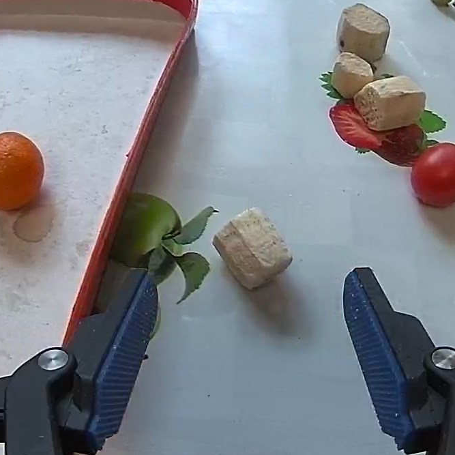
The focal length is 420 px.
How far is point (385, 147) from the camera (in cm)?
22.6
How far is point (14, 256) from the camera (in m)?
0.17
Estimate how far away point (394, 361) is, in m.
0.08
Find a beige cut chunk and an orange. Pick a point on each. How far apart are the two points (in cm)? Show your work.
Beige cut chunk: pixel (389, 104), depth: about 21.4 cm
Orange: pixel (6, 168), depth: about 16.3 cm
Gap across the image: about 18.5 cm
Depth gap = 21.4 - 16.3 = 5.1 cm
Total distance = sqrt(gap across the image^2 + depth gap^2) = sqrt(18.5^2 + 5.1^2) = 19.2 cm
